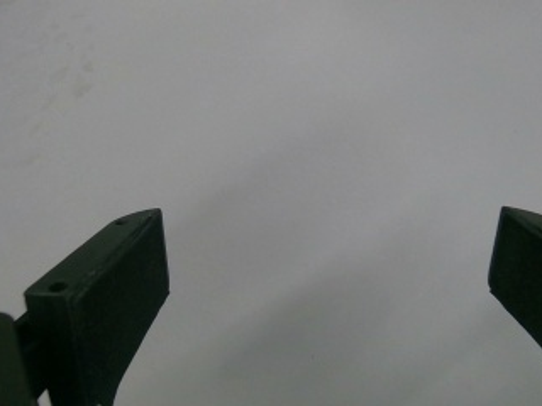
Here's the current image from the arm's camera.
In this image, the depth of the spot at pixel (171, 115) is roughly 8.1 in.
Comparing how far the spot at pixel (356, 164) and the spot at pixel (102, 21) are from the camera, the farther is the spot at pixel (102, 21).
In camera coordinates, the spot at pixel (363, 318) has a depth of 5.1 in.
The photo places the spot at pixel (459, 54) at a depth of 7.3 in.
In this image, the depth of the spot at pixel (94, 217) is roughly 7.1 in.
